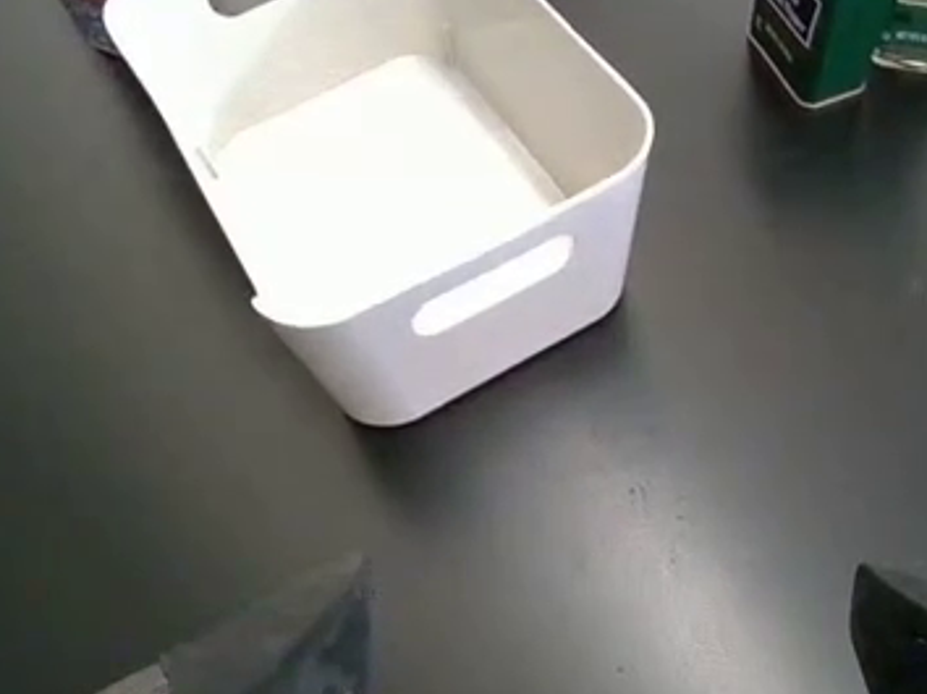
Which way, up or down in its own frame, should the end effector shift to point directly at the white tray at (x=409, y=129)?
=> up
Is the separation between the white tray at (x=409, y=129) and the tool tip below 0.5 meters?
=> yes
